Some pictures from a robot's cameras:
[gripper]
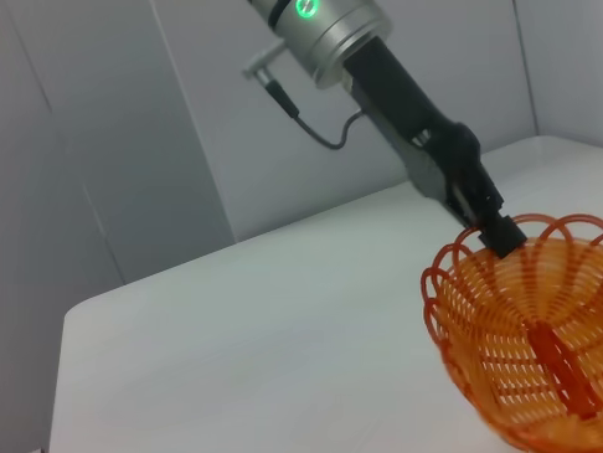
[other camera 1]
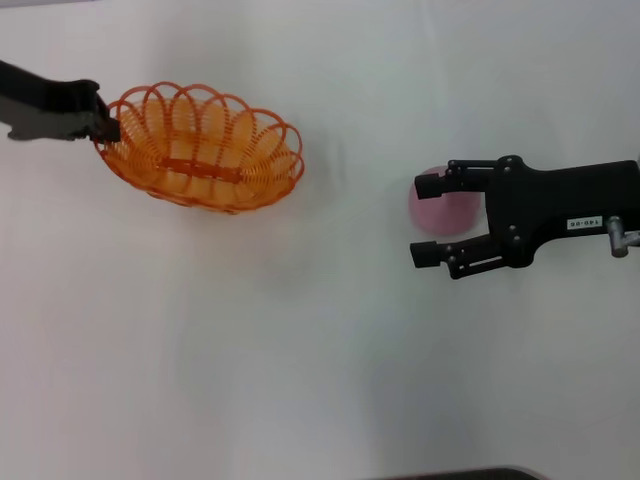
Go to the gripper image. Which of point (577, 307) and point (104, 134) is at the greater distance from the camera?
Of point (577, 307) and point (104, 134), the camera is farther from point (104, 134).

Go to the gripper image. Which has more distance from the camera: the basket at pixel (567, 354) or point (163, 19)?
Between point (163, 19) and the basket at pixel (567, 354), the greater distance from the camera belongs to point (163, 19).

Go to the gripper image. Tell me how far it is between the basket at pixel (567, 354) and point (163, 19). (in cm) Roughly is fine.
Measured in 3D, the distance from the basket at pixel (567, 354) to point (163, 19) is 56 cm.

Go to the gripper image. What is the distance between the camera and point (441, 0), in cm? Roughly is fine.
Looking through the camera, point (441, 0) is about 87 cm away.

